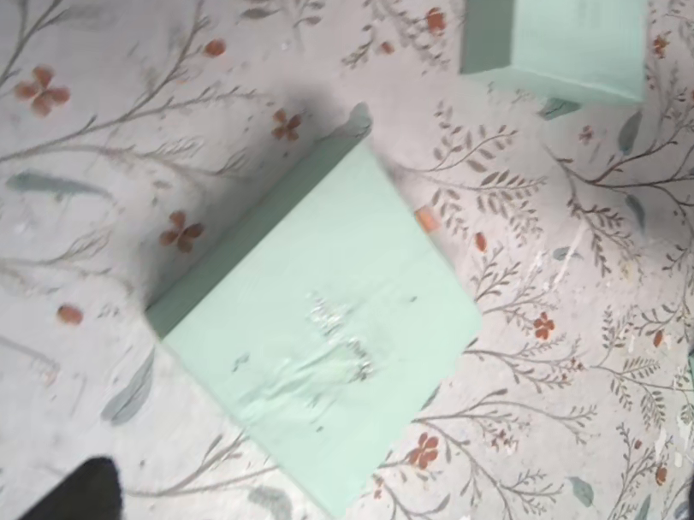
1. does the spot at pixel x=650, y=298 sit closer to the lens than the spot at pixel x=65, y=36 does
[a] No
[b] Yes
a
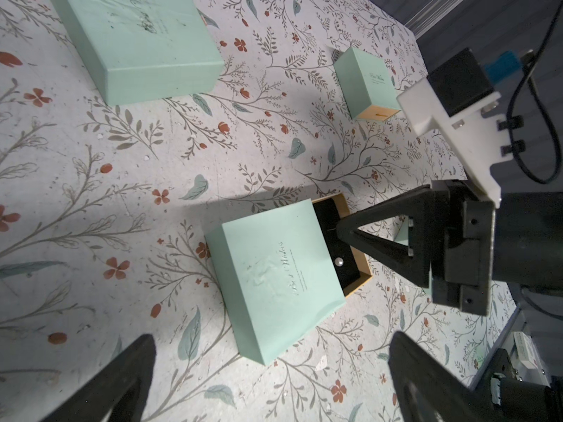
2. does the spot at pixel x=380, y=381 sit closer to the lens than the spot at pixel x=40, y=71 does
[a] No
[b] Yes
a
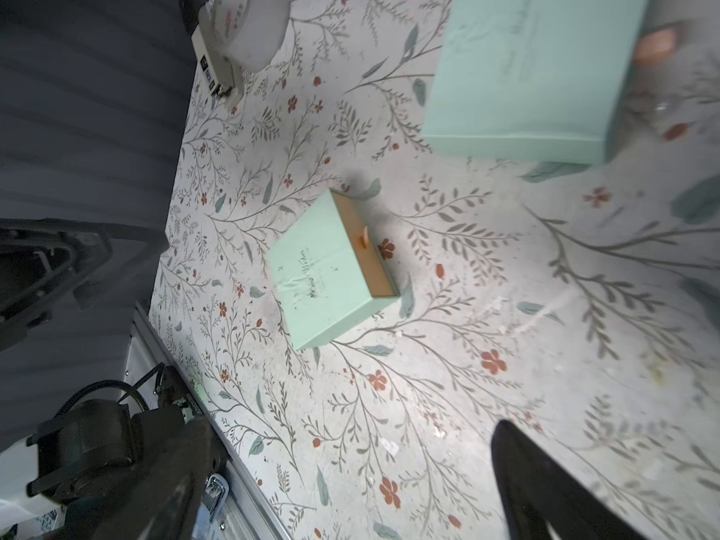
3. does the spot at pixel x=501, y=389 sit closer to the lens than the spot at pixel x=294, y=218 does
[a] Yes
[b] No
a
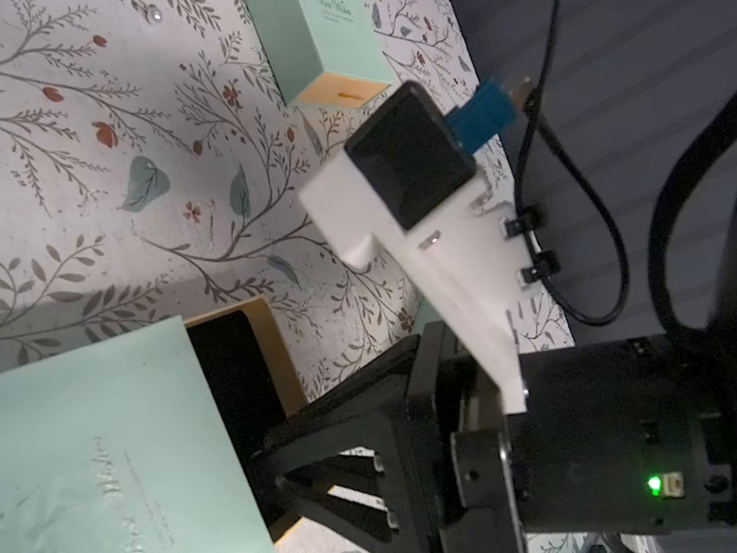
4. does the spot at pixel x=167, y=48 sit closer to the lens than the spot at pixel x=421, y=377 does
[a] No
[b] Yes
a
